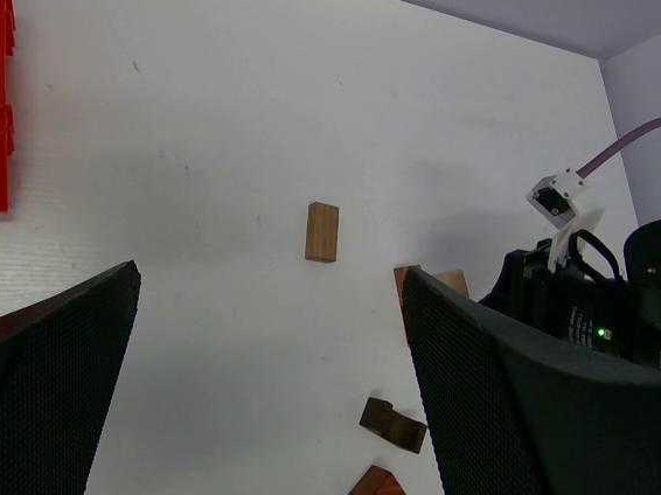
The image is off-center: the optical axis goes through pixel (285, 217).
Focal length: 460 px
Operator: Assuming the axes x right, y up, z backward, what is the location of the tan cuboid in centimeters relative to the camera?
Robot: (3.8, -1.6, -47.8)
